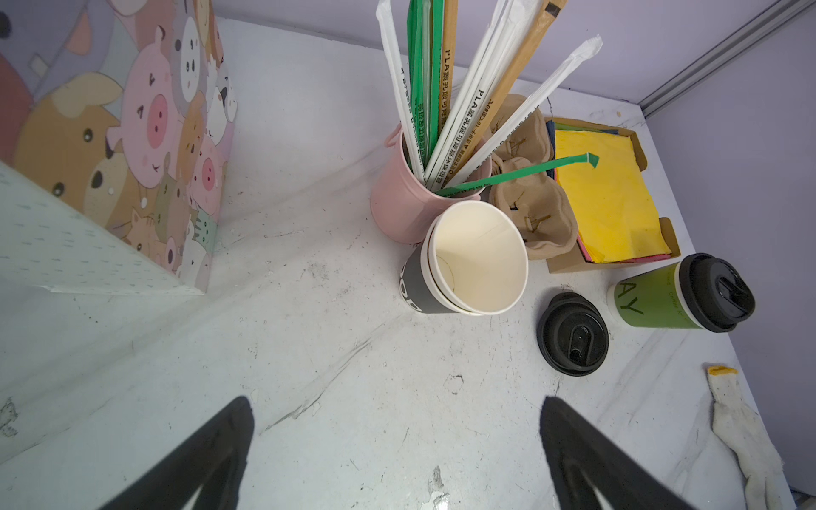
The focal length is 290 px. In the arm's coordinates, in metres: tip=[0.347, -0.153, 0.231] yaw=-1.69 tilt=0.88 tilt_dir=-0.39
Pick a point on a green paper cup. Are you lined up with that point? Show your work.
Green paper cup: at (692, 294)
Where the gripper would land if lowered vertically: (333, 384)
Gap right in the image ≈ 0.388 m
Gap up in the image ≈ 0.089 m
Image right, in the arm's axes = (cos(yaw), sin(yaw)) = (cos(-1.69), sin(-1.69)) = (-0.119, -0.993)
Image up, in the arm's axes = (-sin(yaw), cos(yaw)) = (0.993, -0.119)
Move = gap right × image right + gap up × image up = 0.388 × (-0.119, -0.993) + 0.089 × (0.993, -0.119) = (0.042, -0.396) m
New position = tip + move = (0.347, -0.153) + (0.042, -0.396) = (0.389, -0.549) m
Distance to move = √(0.042² + (-0.396)²) = 0.398 m
Lined up (within 0.02 m)? 0.398 ≥ 0.02, so no
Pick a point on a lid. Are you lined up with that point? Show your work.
Lid: at (573, 335)
Where the gripper would land if lowered vertically: (333, 384)
Gap right in the image ≈ 0.287 m
Gap up in the image ≈ 0.050 m
Image right, in the arm's axes = (cos(yaw), sin(yaw)) = (cos(-1.69), sin(-1.69)) = (-0.119, -0.993)
Image up, in the arm's axes = (-sin(yaw), cos(yaw)) = (0.993, -0.119)
Move = gap right × image right + gap up × image up = 0.287 × (-0.119, -0.993) + 0.050 × (0.993, -0.119) = (0.015, -0.291) m
New position = tip + move = (0.347, -0.153) + (0.015, -0.291) = (0.362, -0.444) m
Distance to move = √(0.015² + (-0.291)²) = 0.291 m
Lined up (within 0.02 m)? 0.291 ≥ 0.02, so no
